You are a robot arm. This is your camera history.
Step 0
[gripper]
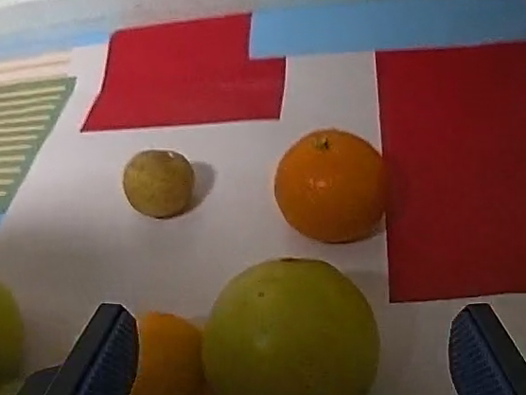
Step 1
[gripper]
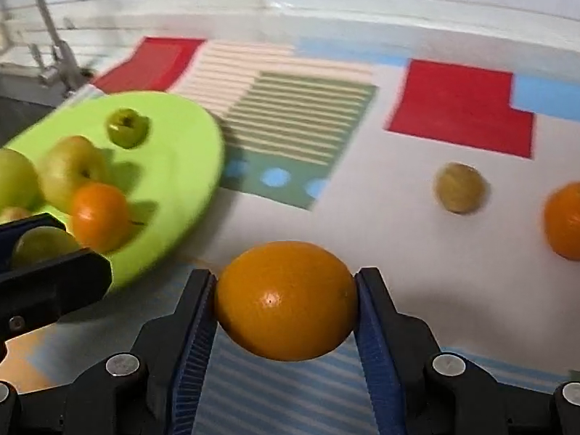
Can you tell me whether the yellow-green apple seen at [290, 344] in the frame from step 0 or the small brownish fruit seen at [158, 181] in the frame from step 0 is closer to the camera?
the yellow-green apple
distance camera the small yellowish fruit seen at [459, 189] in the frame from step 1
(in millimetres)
about 232 mm
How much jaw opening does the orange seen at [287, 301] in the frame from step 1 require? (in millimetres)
about 36 mm
